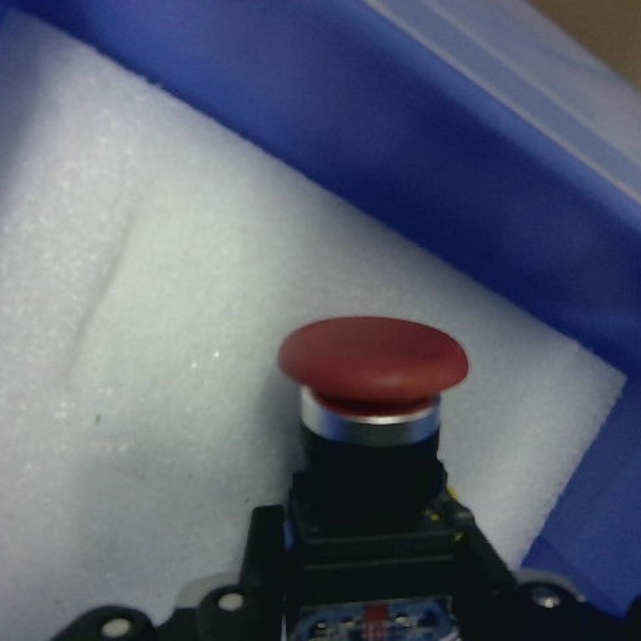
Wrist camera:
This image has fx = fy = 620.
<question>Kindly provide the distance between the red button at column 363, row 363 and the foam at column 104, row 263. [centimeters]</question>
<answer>5.8 cm.</answer>
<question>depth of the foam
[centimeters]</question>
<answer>12.9 cm.</answer>
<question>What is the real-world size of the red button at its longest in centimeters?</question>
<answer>3.9 cm.</answer>
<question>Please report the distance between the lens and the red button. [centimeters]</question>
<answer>12.1 cm.</answer>
